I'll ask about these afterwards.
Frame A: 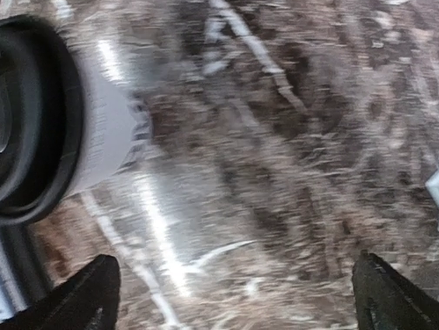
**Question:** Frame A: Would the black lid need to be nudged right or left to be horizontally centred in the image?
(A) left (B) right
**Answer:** (B)

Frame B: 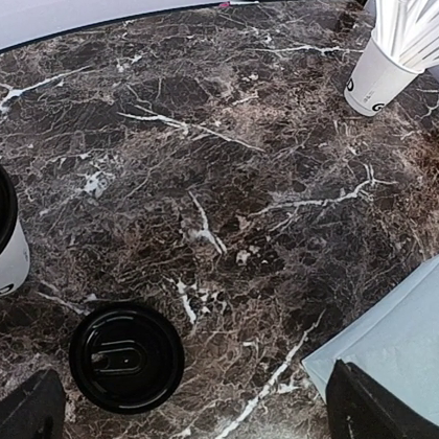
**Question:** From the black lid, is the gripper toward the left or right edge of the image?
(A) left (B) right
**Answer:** (B)

